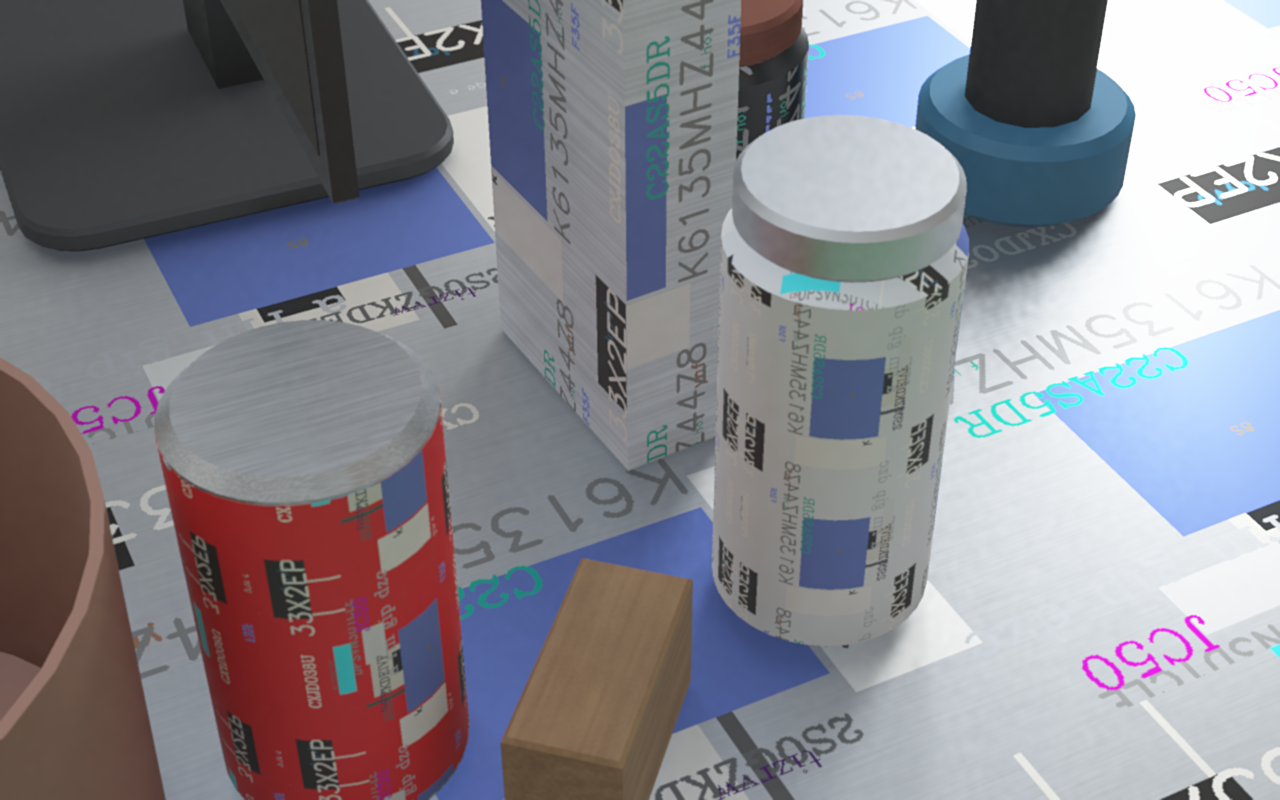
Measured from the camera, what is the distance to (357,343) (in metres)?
0.457

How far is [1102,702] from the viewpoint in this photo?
1.738 feet

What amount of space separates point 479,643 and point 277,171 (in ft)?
0.836

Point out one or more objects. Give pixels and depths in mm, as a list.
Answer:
- jar [835,374]: 478 mm
- can [319,560]: 431 mm

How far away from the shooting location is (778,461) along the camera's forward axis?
1.644 feet

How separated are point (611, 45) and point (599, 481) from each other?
0.489 ft

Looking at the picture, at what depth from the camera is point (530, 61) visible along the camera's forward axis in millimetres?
567

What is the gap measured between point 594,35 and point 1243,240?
30.1 cm

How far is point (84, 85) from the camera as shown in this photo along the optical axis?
778 millimetres

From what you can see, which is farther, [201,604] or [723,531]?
[723,531]

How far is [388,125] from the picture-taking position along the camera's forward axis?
2.469 ft

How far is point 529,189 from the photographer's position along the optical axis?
0.600 meters

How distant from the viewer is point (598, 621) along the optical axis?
49.6 cm

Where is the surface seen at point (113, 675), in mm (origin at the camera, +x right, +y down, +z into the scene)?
(-116, 61, 421)

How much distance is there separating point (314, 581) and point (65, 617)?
0.362 ft

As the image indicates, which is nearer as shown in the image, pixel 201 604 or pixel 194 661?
pixel 201 604

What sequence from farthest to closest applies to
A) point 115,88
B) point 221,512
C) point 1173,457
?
point 115,88
point 1173,457
point 221,512

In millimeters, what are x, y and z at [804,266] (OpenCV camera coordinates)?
(40, -32, 463)
